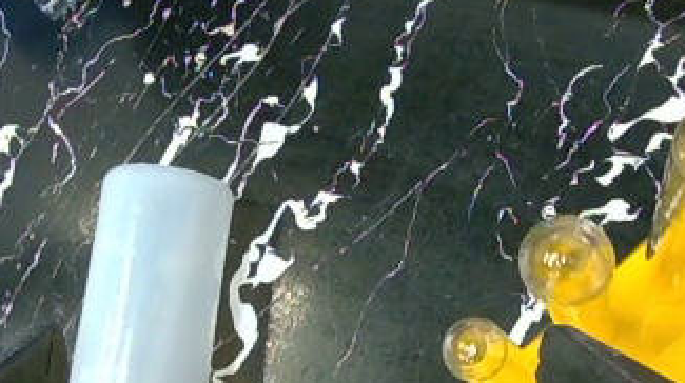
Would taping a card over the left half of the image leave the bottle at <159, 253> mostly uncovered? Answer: no
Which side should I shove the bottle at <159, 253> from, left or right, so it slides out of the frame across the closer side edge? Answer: right
